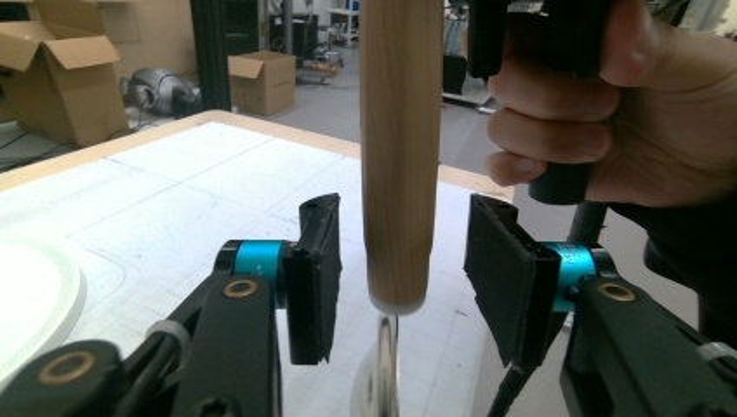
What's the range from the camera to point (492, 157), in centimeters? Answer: 17.2 cm
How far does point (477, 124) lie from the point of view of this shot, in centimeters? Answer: 291.9 cm
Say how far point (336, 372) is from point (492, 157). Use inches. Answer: 6.9 in
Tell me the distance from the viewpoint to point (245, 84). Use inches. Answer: 99.6 in
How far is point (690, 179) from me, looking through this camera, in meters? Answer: 0.161 m
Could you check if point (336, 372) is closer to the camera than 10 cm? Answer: no
